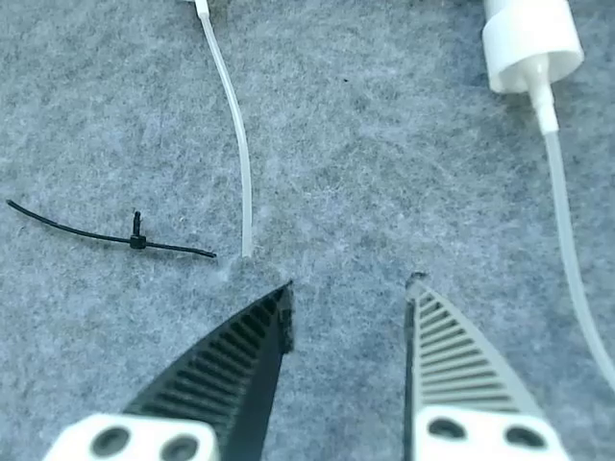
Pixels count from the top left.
Which of the spot at column 221, row 157 and the spot at column 343, row 416 is the camera farther from?
Answer:
The spot at column 221, row 157 is further.
Which of the spot at column 22, row 194 and the spot at column 189, row 374 is the camera farther from?
Answer:
The spot at column 22, row 194 is further.
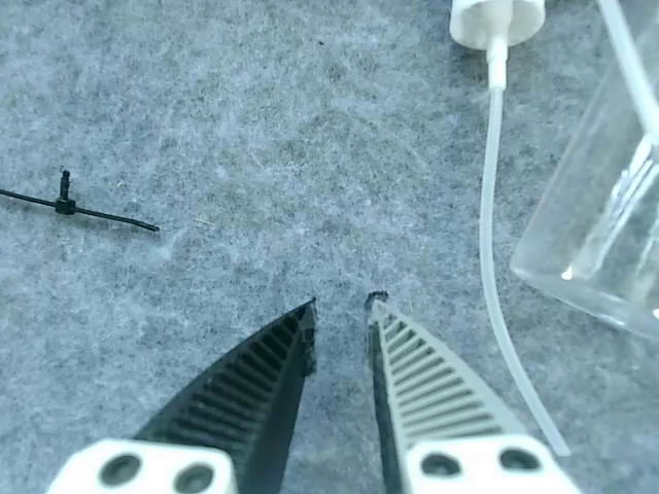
Which of the spot at column 486, row 355 and the spot at column 288, row 411 is the camera farther from?
Answer:
The spot at column 486, row 355 is further.
Which of the spot at column 471, row 131 and the spot at column 157, row 462 is the camera farther from?
Answer:
The spot at column 471, row 131 is further.
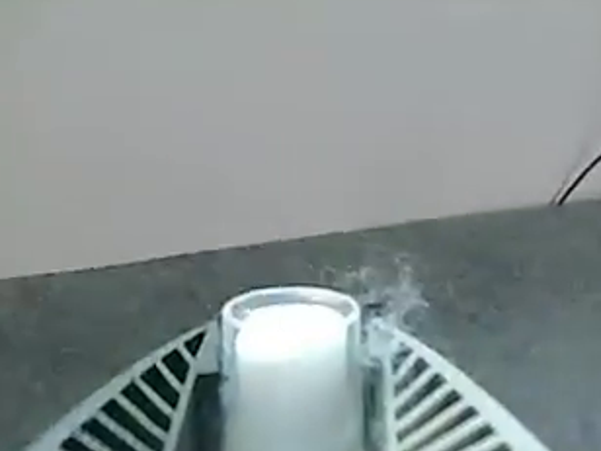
Which of the spot at column 34, row 8 and the pale wall at column 242, row 122 is the camera farther from?
Answer:
The pale wall at column 242, row 122 is further.
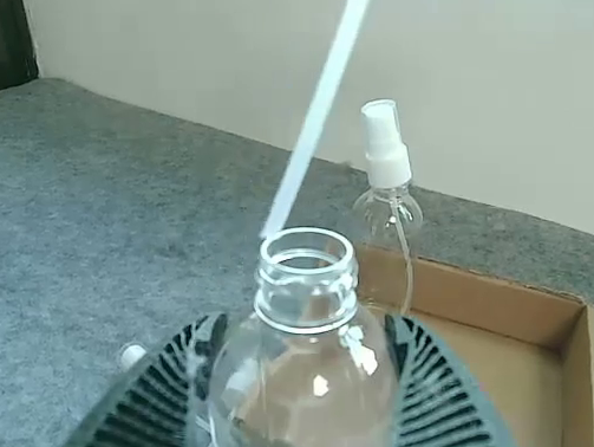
Which of the spot at column 567, row 185 and the box at column 522, row 339 is the camera farther from?
Answer:
The spot at column 567, row 185 is further.
